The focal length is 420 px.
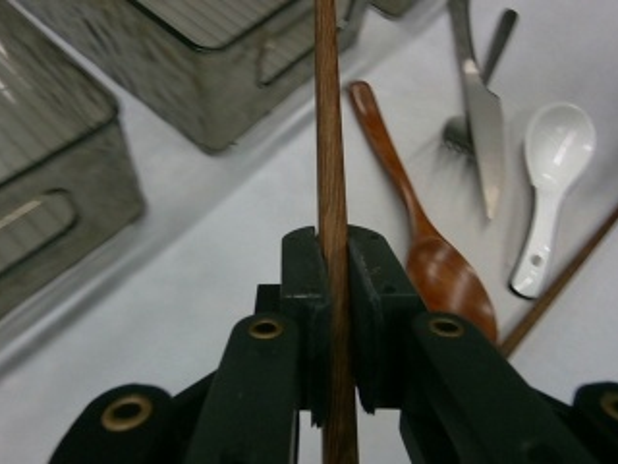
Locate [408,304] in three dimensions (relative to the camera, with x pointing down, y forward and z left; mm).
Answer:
(13, 77, -18)

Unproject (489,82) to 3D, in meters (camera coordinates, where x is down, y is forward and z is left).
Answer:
(-0.108, 0.304, -0.129)

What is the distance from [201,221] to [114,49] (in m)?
0.106

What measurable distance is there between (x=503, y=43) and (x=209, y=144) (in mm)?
242

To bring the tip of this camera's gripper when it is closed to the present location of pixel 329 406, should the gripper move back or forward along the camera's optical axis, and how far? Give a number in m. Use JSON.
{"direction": "back", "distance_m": 0.033}

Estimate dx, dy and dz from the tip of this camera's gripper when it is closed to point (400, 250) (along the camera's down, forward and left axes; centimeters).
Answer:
(0.3, 12.2, -4.5)

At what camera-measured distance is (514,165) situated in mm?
276

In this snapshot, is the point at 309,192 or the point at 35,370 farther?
the point at 309,192

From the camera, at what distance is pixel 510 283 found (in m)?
0.235

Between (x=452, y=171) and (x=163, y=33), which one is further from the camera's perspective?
(x=452, y=171)

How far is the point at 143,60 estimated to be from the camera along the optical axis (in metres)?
0.212

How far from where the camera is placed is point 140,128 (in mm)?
243

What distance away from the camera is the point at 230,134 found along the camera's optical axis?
0.775 feet

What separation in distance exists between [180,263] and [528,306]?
0.618 ft

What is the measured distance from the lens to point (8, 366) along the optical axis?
0.179 metres

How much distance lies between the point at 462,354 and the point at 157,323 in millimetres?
166

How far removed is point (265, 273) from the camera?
0.217m

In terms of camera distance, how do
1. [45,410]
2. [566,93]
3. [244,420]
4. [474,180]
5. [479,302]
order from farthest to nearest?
[566,93] > [474,180] > [479,302] > [45,410] > [244,420]

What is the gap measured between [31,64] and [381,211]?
20.2cm

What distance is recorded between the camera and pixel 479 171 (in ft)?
0.846

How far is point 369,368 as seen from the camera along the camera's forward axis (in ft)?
0.256

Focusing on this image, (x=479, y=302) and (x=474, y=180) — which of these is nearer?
(x=479, y=302)

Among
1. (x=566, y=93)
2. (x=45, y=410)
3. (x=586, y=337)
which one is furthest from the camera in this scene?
(x=566, y=93)

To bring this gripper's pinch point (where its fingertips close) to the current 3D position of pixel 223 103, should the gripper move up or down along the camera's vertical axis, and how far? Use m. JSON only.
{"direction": "up", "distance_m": 0.072}

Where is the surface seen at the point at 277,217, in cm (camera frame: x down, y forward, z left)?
(-0.8, 23.2, 1.8)

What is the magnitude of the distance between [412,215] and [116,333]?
0.533 ft

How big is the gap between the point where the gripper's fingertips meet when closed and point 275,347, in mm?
50
